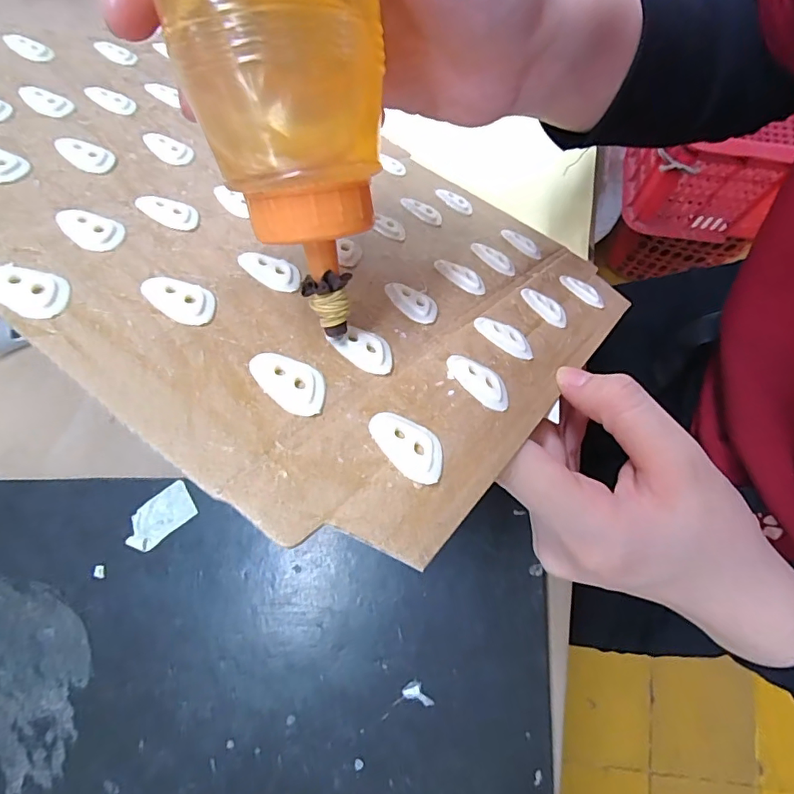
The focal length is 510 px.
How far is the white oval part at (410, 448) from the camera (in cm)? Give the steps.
Opposite edges: (368, 423), (442, 473)
Real span: about 2.5 cm
Apparent span = sqrt((442 - 368)^2 + (473 - 423)^2) = 89 px
Distance = focal length * real span / apparent span = 510 * 2.5 / 89 = 14.3 cm
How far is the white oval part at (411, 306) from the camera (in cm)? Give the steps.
Opposite edges: (385, 285), (436, 318)
Real span: about 2.4 cm
Apparent span = sqrt((436 - 385)^2 + (318 - 285)^2) = 61 px
Distance = focal length * real span / apparent span = 510 * 2.4 / 61 = 20.1 cm
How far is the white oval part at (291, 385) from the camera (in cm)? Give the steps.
Opposite edges: (248, 370), (324, 398)
Real span: about 2.4 cm
Apparent span = sqrt((324 - 248)^2 + (398 - 370)^2) = 81 px
Distance = focal length * real span / apparent span = 510 * 2.4 / 81 = 15.1 cm
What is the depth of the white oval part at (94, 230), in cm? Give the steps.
Opposite edges: (54, 218), (123, 241)
Real span: about 2.4 cm
Apparent span = sqrt((123 - 54)^2 + (241 - 218)^2) = 73 px
Distance = focal length * real span / apparent span = 510 * 2.4 / 73 = 16.8 cm
